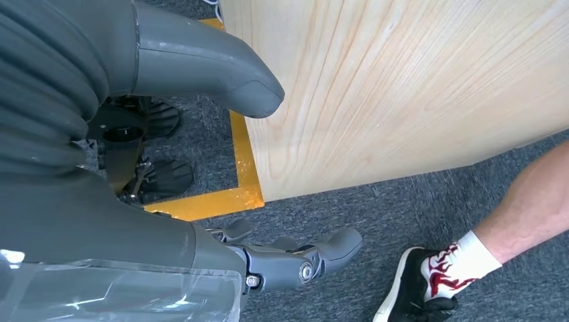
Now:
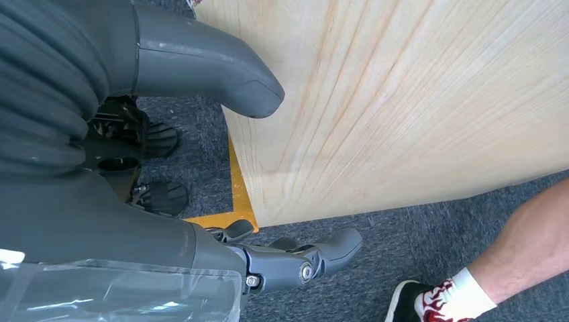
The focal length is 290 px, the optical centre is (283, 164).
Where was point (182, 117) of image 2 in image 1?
[183, 96]
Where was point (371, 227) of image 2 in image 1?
[376, 197]
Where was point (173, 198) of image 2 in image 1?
[178, 176]
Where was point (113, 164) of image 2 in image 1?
[118, 135]
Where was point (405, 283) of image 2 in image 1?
[411, 250]
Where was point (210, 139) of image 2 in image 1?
[211, 117]
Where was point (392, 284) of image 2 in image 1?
[398, 251]
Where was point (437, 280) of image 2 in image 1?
[442, 246]
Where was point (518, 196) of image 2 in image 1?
[522, 161]
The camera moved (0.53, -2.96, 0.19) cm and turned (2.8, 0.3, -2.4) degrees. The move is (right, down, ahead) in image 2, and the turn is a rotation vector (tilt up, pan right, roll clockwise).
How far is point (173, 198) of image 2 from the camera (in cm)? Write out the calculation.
Match in image 1: (178, 176)
Lens distortion: small
Without the rotation = (178, 176) rotated by (-2.8, -0.3, 2.4) degrees = (175, 186)
Shift in y = 186 − 198 = -12 px
Pixels from centre = 186 − 164 = 22 px
Depth = (focal length × move down − pixels from centre × move ahead) ÷ shift = (290 × (-2.96) − 22 × 0.19) ÷ (-12) = (-858.4 − 4.18) ÷ (-12) = -862.58 ÷ (-12) = 71.9 cm
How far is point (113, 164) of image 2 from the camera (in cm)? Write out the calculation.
Match in image 1: (118, 135)
Lens distortion: small
Without the rotation = (118, 135) rotated by (-2.8, -0.3, 2.4) degrees = (118, 142)
Shift in y = 142 − 164 = -22 px
Pixels from centre = 142 − 164 = -22 px
Depth = (focal length × move down − pixels from centre × move ahead) ÷ shift = (290 × (-2.96) − (-22) × 0.19) ÷ (-22) = (-858.4 − (-4.18)) ÷ (-22) = -854.22 ÷ (-22) = 38.8 cm
